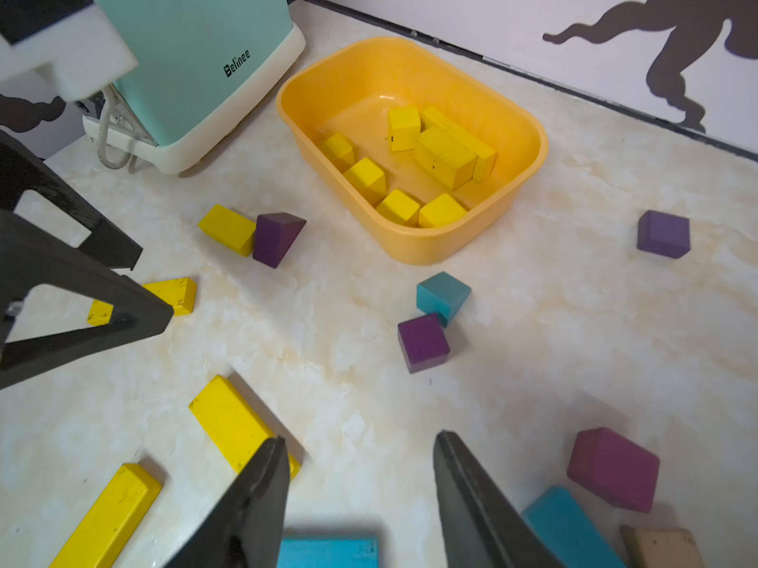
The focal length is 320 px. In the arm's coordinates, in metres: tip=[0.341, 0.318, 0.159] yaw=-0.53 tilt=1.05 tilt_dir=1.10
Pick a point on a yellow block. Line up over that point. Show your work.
Yellow block: at (92, 549)
Going straight down, the gripper lands at: (385, 479)
Offset right in the image ≈ -0.186 m
Offset up in the image ≈ -0.036 m
Image right, in the arm's axes = (cos(yaw), sin(yaw)) = (cos(-0.53), sin(-0.53)) = (0.863, -0.506)
Image up, in the arm's axes = (-sin(yaw), cos(yaw)) = (0.506, 0.863)
Move = offset right * image right + offset up * image up = -0.186 * (0.863, -0.506) + (-0.036) * (0.506, 0.863) = (-0.179, 0.063) m
Goal = tip + move = (0.341, 0.318) + (-0.179, 0.063) = (0.162, 0.381) m
Distance to move = sqrt((-0.179)^2 + 0.063^2) = 0.190 m
Lined up to begin with (within 0.02 m)? 0.190 >= 0.02, so no
